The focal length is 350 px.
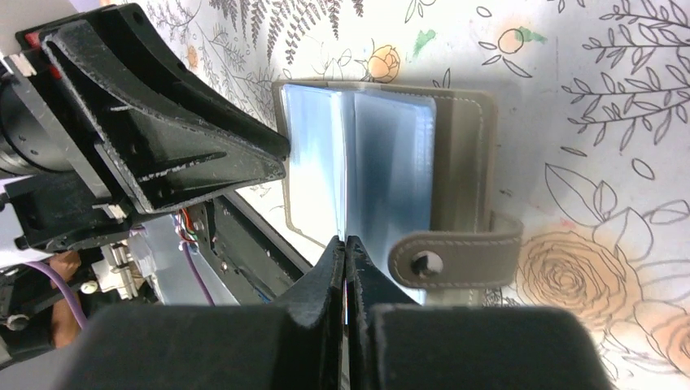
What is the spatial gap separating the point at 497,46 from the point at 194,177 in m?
0.173

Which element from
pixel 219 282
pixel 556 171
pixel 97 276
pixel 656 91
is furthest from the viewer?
pixel 97 276

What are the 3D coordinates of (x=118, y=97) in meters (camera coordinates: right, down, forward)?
(-0.109, -0.048, 0.165)

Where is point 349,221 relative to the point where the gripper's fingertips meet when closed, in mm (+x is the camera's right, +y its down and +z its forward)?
(1, -7, 28)

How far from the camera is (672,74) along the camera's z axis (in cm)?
9.3

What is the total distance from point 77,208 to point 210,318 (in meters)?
0.404

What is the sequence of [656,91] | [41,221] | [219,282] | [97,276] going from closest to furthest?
[656,91], [41,221], [219,282], [97,276]

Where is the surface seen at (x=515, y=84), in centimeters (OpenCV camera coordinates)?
(5.8, -4.0, 12.2)

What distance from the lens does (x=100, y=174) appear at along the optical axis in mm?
188

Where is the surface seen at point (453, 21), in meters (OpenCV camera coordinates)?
(0.039, -0.066, 0.130)

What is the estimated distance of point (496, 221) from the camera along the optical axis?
0.138 m

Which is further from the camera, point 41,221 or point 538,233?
point 41,221

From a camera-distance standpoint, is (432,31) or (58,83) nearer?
(432,31)

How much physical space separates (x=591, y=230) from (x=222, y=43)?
25.9 centimetres

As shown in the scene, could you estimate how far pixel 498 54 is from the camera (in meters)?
0.122

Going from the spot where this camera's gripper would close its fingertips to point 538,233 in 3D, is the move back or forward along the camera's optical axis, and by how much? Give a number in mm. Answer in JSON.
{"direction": "back", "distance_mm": 18}

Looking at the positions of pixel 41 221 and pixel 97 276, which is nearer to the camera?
pixel 41 221

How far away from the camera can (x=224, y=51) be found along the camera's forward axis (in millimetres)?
261

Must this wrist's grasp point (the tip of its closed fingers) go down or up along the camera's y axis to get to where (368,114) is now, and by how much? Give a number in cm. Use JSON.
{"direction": "up", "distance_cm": 5.6}

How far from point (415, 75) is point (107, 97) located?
0.150 m

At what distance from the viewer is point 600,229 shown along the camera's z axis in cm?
11.6

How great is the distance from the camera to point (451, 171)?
133 mm

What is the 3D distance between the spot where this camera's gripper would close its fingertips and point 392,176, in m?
0.034

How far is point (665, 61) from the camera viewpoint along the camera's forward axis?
9.3 cm

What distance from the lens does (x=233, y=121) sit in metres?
0.212

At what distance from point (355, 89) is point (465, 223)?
0.083 meters

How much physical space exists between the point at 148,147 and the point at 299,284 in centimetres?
15.2
